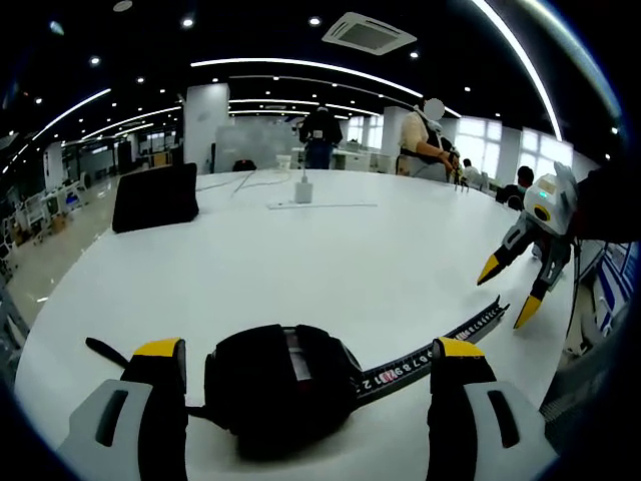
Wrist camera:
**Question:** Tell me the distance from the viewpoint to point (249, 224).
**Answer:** approx. 406 mm

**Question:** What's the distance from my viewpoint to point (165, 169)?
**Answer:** approx. 382 mm

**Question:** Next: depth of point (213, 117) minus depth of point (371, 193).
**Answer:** approx. 2749 mm

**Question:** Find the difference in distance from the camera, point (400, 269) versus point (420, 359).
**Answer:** approx. 147 mm

